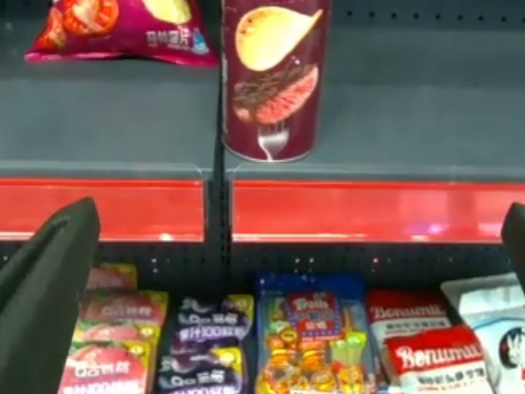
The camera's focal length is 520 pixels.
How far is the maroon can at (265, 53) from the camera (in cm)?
31.2
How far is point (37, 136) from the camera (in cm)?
35.5
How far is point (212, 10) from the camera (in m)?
0.513
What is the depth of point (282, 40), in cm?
29.4
